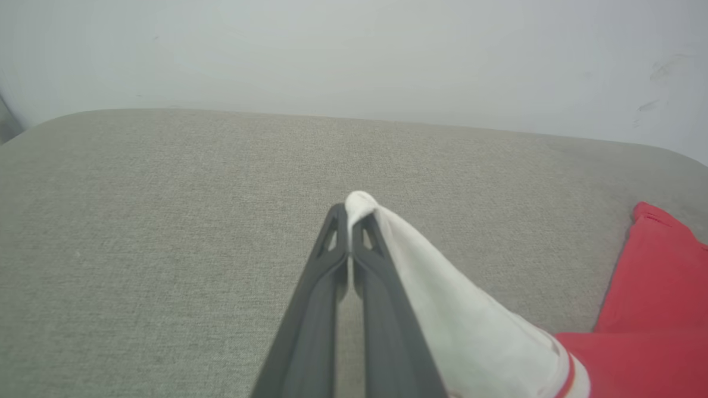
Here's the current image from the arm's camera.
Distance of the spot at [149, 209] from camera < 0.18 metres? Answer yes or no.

no

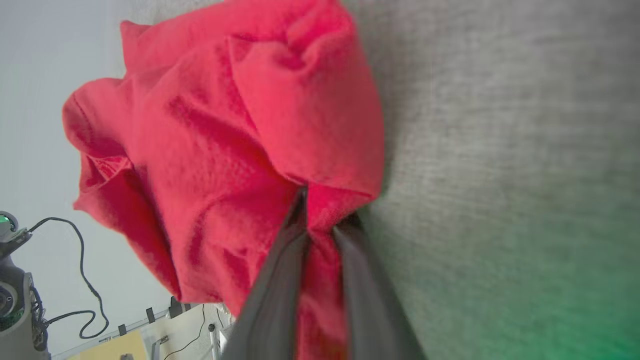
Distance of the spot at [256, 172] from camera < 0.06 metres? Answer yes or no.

no

